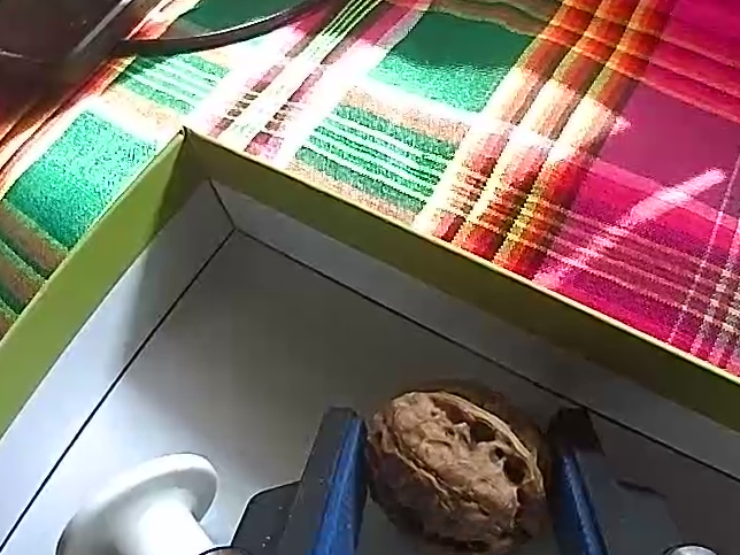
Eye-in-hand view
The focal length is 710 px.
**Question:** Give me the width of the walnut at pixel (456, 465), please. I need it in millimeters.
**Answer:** Around 27 millimeters, I'd say.

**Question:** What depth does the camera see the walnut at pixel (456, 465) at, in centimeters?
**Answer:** It's about 10.2 centimeters away.

